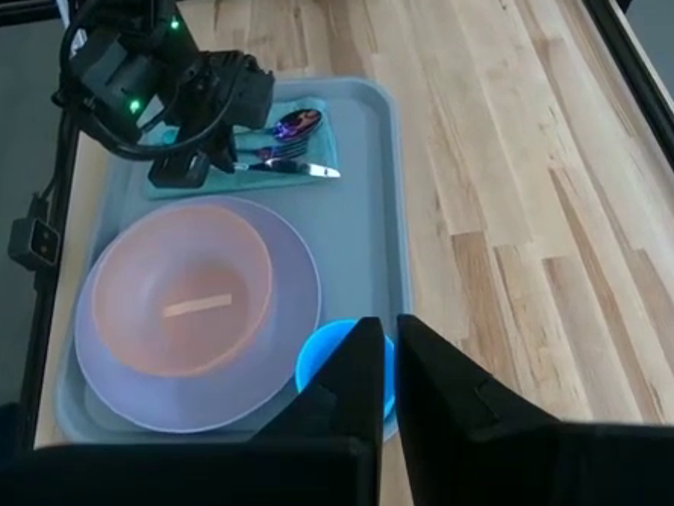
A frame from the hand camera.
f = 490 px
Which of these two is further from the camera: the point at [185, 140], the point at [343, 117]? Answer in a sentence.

I think the point at [343, 117].

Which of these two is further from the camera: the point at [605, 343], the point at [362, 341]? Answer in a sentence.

I think the point at [605, 343].

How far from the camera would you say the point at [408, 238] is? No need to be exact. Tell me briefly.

55 cm from the camera.

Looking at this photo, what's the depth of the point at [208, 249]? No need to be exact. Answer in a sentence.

It's 53 cm away.

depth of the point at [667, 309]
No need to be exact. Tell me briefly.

Approximately 49 cm.

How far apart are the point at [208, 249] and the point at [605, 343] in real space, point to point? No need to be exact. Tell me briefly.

Straight line: 42 cm.

